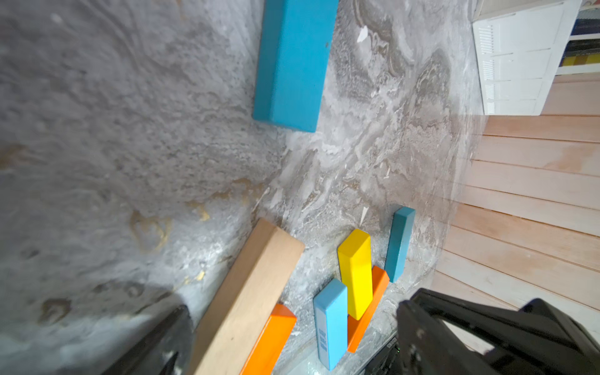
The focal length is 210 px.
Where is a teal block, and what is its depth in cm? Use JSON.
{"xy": [403, 223], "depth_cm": 24.5}
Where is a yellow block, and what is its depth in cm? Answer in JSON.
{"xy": [353, 250], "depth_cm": 17.2}
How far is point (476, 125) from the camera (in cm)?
45.3
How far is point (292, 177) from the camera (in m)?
0.123
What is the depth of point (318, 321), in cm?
17.6
